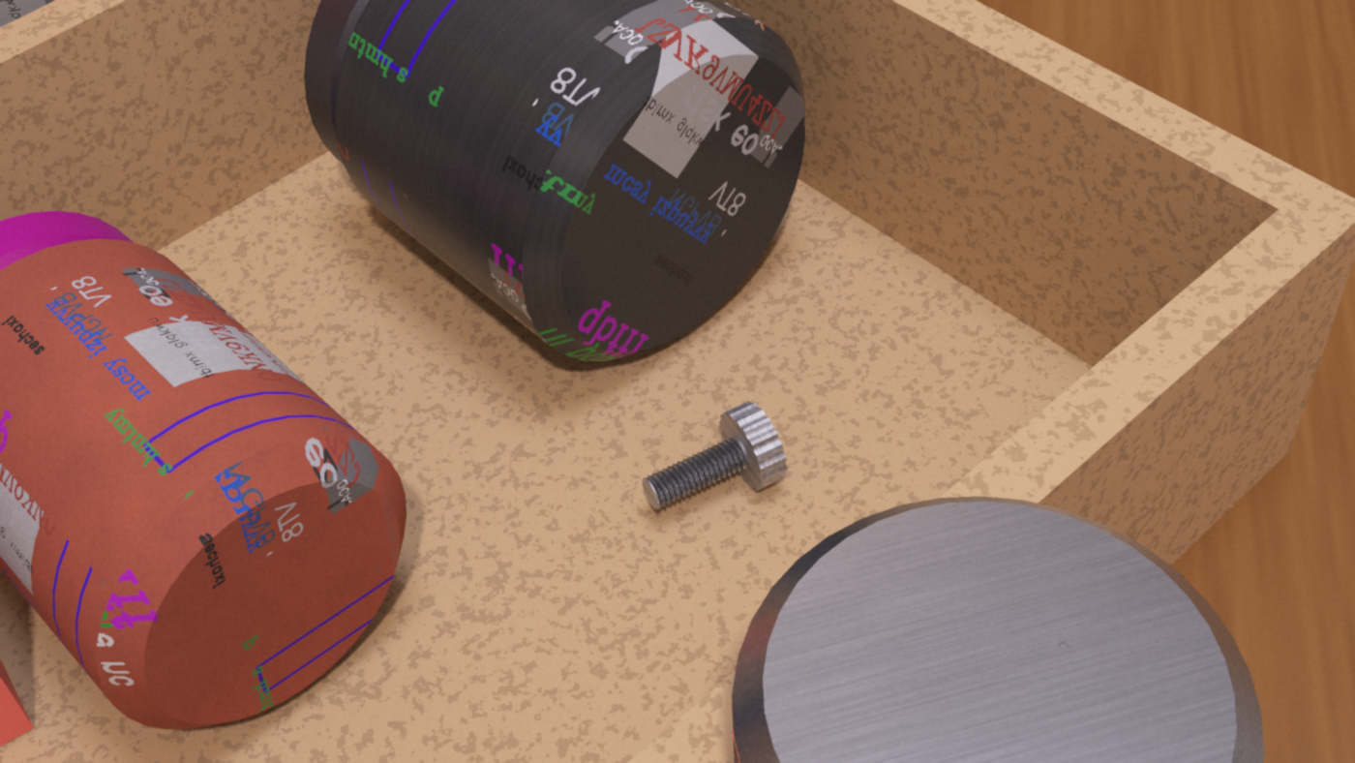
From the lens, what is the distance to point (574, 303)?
37.2cm

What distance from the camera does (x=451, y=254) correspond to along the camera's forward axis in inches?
15.26

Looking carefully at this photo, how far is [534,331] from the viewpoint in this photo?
38.2 cm

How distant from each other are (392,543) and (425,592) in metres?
0.030

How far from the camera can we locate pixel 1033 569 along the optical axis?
22.2cm

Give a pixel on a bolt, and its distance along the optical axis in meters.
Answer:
(735, 454), 0.376 meters

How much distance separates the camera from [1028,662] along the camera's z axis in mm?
212

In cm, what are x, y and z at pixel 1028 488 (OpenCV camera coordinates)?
(6.0, 1.8, 29.0)

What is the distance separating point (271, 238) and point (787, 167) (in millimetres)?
143

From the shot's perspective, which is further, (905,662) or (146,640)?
(146,640)

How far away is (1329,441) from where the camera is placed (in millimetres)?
388

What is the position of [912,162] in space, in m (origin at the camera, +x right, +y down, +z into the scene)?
(0.057, -0.053, 0.412)

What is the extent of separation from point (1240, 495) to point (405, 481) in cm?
18.9

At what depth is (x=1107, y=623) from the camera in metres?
0.216

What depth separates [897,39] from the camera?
0.391 m

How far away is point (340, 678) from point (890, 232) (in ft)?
0.589

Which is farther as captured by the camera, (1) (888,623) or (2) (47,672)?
(2) (47,672)

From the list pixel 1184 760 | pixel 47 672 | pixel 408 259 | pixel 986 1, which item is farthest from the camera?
pixel 986 1
